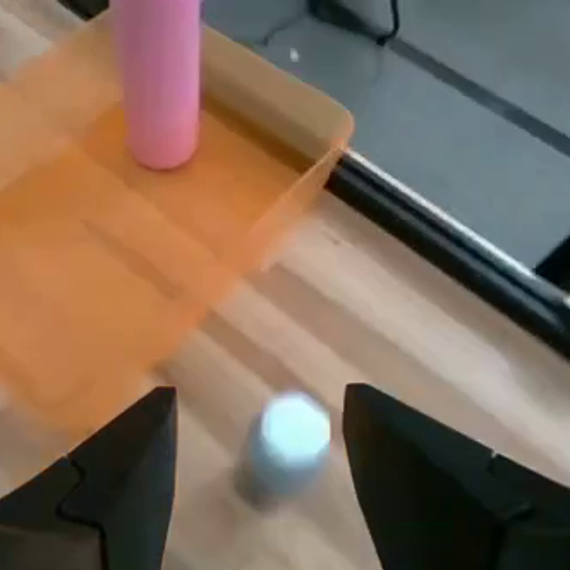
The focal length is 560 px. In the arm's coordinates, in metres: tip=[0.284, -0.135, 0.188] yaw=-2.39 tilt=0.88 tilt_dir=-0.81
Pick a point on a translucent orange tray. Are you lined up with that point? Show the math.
Translucent orange tray: at (66, 251)
Spot straight below the gripper: (243, 541)
Gap right in the picture ≈ -0.111 m
Gap up in the picture ≈ 0.173 m
Picture right, in the arm's axes = (cos(yaw), sin(yaw)) = (cos(-2.39), sin(-2.39)) = (-0.731, -0.683)
Picture up, in the arm's axes = (-sin(yaw), cos(yaw)) = (0.683, -0.731)
Move = gap right × picture right + gap up × picture up = -0.111 × (-0.731, -0.683) + 0.173 × (0.683, -0.731) = (0.199, -0.051) m
Goal = tip + move = (0.284, -0.135) + (0.199, -0.051) = (0.483, -0.186) m
Length of the move = √(0.199² + (-0.051)²) = 0.205 m
Lined up (within 0.02 m)? 0.205 ≥ 0.02, so no
